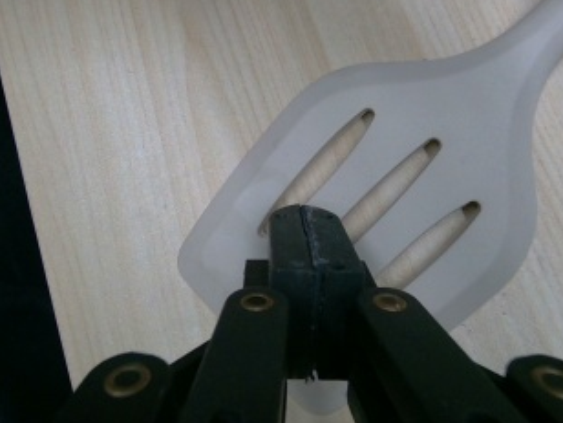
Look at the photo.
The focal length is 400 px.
The point at (280, 165) appears at a camera distance of 11.9 cm.
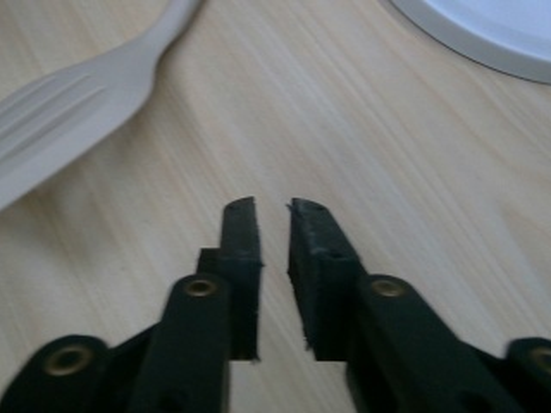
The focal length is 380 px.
The point at (310, 248) appears at a camera distance of 8.1 cm.
